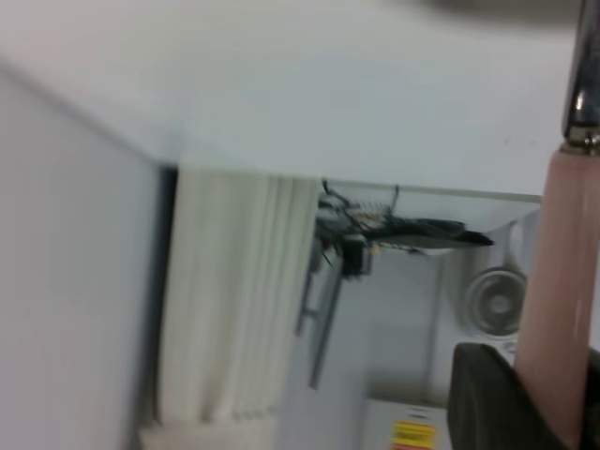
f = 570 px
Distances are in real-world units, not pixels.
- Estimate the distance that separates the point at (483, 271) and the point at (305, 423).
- Around 113.9 centimeters.
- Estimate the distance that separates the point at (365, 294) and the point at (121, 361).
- Around 197.9 centimeters.
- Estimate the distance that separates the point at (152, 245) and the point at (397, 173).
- Around 33.5 centimeters.
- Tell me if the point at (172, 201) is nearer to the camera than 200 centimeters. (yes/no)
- Yes.
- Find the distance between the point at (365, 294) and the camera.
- Around 260.0 centimeters.
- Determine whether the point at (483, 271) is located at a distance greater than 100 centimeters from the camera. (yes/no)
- Yes.
